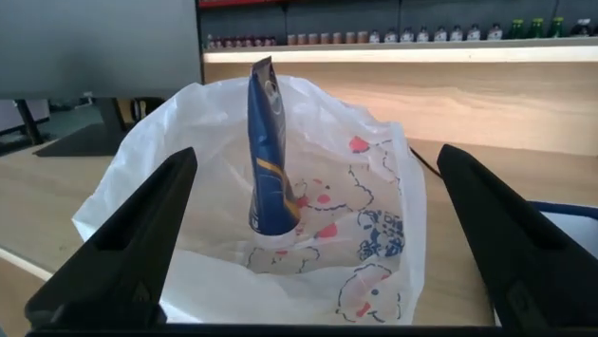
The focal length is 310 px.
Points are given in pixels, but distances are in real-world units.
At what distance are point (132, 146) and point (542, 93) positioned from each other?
591 mm

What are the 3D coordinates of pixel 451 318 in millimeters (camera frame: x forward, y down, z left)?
(295, 144, -147)

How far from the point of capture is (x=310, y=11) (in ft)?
5.94

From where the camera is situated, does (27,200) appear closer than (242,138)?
No

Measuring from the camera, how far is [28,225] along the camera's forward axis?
18.84 inches

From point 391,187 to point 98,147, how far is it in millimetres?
723

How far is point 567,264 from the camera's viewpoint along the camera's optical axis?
0.07 meters

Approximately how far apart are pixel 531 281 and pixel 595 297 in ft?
0.04

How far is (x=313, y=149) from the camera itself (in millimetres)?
413

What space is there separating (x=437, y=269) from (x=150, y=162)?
12.78 inches

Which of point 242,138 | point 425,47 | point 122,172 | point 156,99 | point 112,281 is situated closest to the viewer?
point 112,281

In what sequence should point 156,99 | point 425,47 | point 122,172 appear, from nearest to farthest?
point 122,172 → point 425,47 → point 156,99

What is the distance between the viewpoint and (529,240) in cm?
8.1

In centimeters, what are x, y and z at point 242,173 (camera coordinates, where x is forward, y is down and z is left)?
(36.9, 0.6, 6.8)

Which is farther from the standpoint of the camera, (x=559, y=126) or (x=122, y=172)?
(x=559, y=126)

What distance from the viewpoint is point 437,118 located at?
0.58 meters

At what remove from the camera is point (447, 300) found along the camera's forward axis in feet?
1.02

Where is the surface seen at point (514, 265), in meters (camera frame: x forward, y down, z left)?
(0.084, 0.027, -0.059)

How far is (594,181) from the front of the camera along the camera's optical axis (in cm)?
45.7

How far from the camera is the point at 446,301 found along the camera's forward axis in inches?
12.26

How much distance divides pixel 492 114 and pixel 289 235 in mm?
434

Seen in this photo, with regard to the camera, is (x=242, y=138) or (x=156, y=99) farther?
(x=156, y=99)

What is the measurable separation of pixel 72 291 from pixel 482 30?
6.345ft
